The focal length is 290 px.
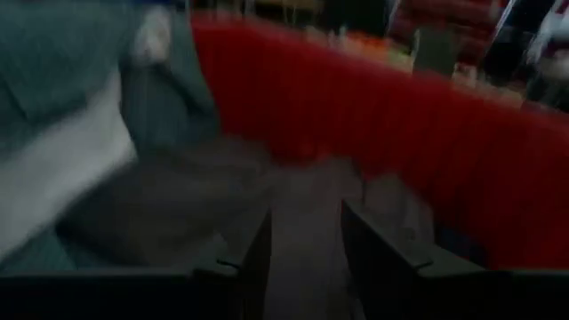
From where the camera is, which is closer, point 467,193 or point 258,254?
point 258,254

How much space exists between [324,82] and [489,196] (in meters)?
0.239

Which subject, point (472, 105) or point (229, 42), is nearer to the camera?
point (472, 105)

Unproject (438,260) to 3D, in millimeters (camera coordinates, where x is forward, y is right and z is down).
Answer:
(62, 33, 21)

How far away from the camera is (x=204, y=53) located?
1.424 ft

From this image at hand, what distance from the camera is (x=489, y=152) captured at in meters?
0.291

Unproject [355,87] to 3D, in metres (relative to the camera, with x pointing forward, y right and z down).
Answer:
(0.369, 0.087, -0.097)

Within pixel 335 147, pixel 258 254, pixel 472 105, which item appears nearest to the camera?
pixel 258 254

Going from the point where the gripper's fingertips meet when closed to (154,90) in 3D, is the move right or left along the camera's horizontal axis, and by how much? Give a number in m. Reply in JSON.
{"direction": "left", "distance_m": 0.175}

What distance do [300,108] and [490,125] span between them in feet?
0.770

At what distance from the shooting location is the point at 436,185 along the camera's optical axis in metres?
0.346

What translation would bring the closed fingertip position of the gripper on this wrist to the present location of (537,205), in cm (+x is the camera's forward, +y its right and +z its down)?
(15.8, 22.6, 2.1)

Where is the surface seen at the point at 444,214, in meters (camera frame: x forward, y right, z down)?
(0.357, 0.197, 0.064)

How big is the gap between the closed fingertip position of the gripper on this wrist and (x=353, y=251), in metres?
0.022

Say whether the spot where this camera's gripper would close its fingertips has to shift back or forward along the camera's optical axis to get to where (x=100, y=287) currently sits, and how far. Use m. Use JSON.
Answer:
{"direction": "back", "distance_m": 0.074}

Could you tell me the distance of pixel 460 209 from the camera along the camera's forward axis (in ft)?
1.115

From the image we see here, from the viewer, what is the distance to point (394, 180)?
36.3cm

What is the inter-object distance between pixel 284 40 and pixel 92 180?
0.293 metres

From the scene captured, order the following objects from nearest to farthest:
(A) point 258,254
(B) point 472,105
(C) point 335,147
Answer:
1. (A) point 258,254
2. (B) point 472,105
3. (C) point 335,147

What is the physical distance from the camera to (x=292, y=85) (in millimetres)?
417

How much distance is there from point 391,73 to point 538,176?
177mm

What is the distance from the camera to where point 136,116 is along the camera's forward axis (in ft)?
1.094

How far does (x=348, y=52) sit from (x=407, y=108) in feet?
0.352

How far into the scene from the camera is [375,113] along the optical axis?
14.21 inches

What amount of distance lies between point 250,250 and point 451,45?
2.149 metres

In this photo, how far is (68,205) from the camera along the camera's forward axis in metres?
0.257
